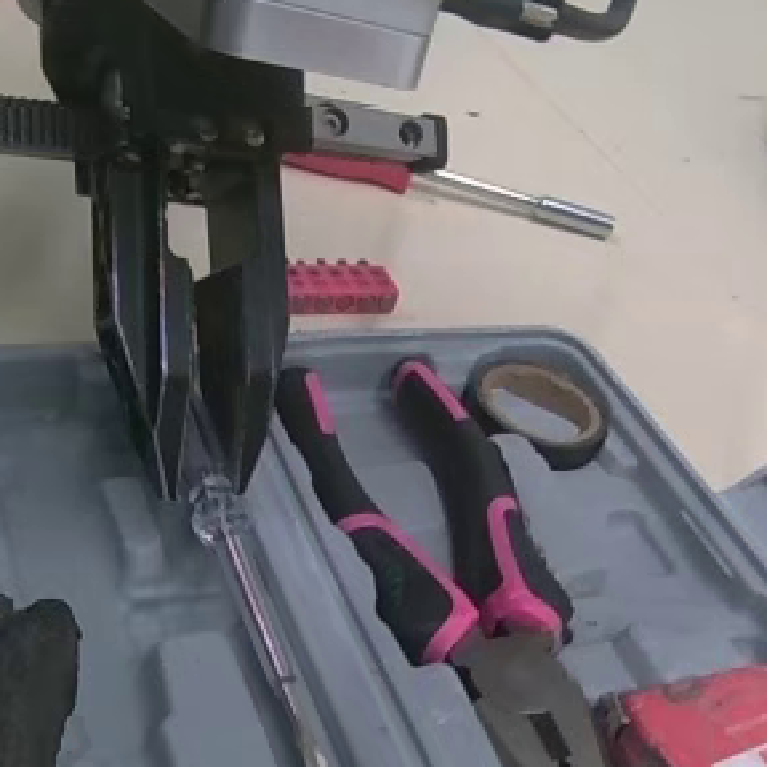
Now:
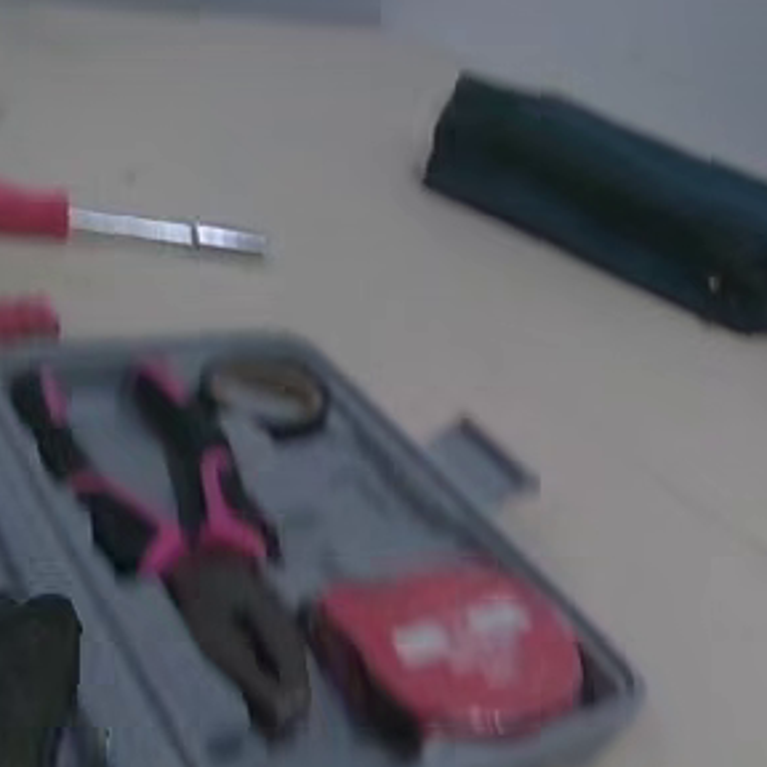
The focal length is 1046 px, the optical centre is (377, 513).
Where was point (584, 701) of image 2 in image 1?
out of view
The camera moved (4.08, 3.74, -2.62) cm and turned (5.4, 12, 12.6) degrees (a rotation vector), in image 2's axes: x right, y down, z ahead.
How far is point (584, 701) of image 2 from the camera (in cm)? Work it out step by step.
Match in image 1: out of view, so can't triangulate
Depth by eye: about 25.3 cm
